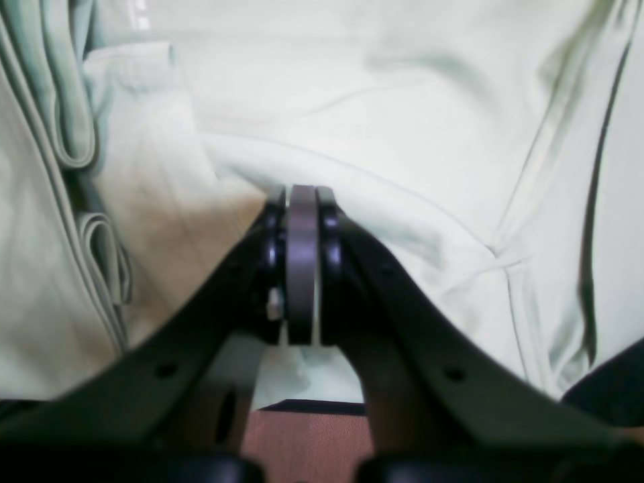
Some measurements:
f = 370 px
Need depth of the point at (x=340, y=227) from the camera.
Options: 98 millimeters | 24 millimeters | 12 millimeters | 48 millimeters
98 millimeters
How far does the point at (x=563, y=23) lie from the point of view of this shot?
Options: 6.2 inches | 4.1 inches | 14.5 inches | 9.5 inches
6.2 inches
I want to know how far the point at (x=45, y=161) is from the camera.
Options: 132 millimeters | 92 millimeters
132 millimeters
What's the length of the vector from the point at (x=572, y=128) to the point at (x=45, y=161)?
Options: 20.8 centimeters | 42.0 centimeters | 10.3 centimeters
20.8 centimeters
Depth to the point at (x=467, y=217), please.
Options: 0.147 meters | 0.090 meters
0.147 meters
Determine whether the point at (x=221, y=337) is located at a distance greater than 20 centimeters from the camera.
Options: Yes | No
No
